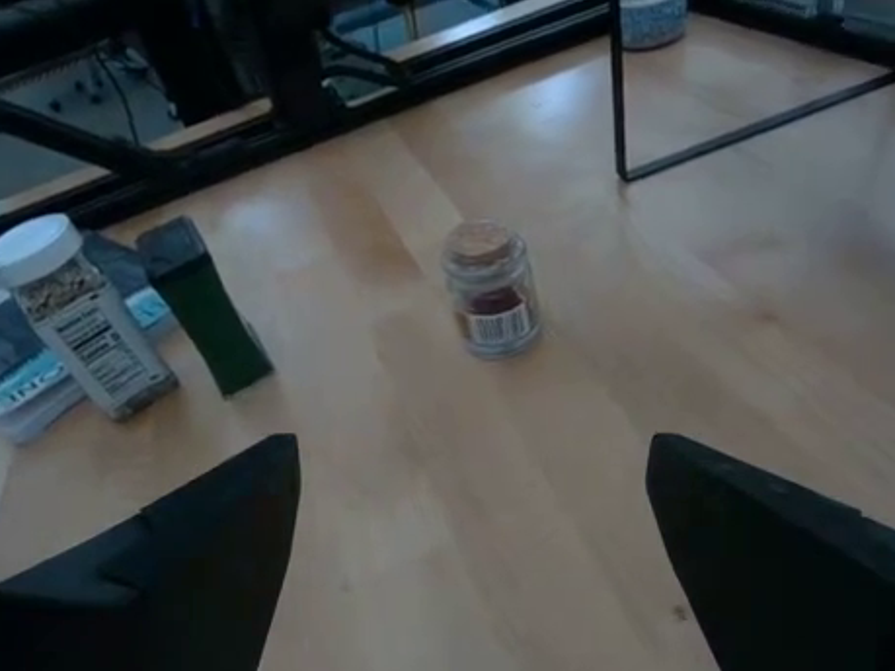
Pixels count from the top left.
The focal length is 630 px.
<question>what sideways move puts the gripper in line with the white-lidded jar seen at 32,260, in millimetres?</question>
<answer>189 millimetres left.</answer>
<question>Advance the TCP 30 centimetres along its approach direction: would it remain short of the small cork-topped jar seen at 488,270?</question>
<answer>No.</answer>
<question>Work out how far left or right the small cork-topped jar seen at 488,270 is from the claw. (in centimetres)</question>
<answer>2.3 centimetres right.</answer>
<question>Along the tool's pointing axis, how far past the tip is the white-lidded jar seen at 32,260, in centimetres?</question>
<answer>About 19.2 centimetres.</answer>
